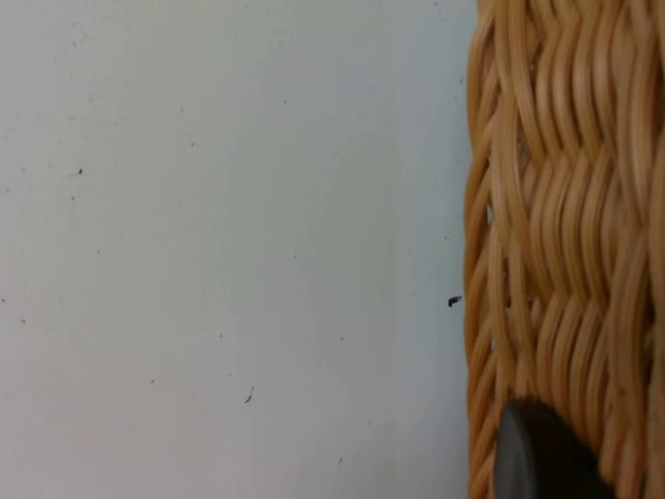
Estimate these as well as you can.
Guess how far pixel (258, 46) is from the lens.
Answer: 221 mm.
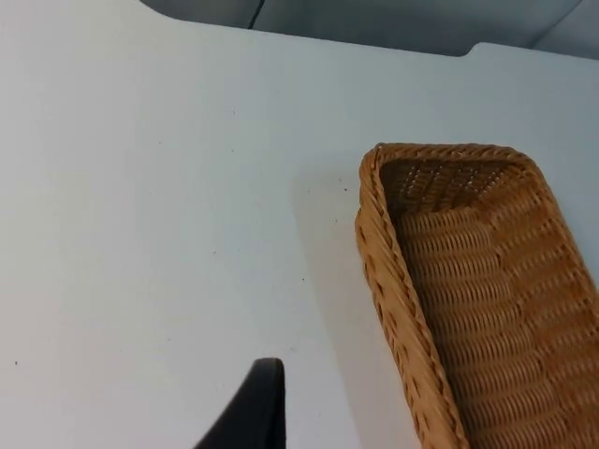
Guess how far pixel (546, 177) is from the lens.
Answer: 644 mm.
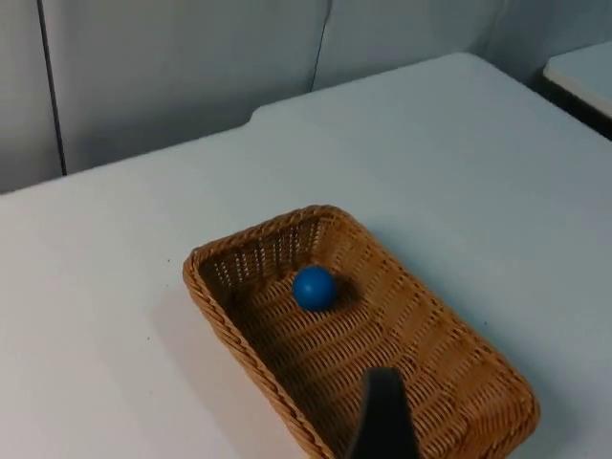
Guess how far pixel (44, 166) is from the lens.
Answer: 762 mm.
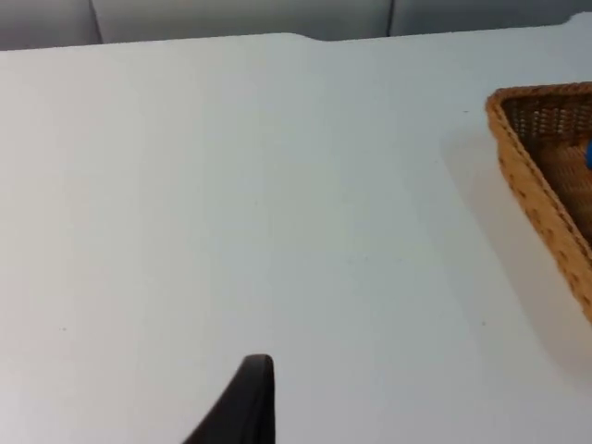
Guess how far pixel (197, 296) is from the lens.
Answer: 483 mm.
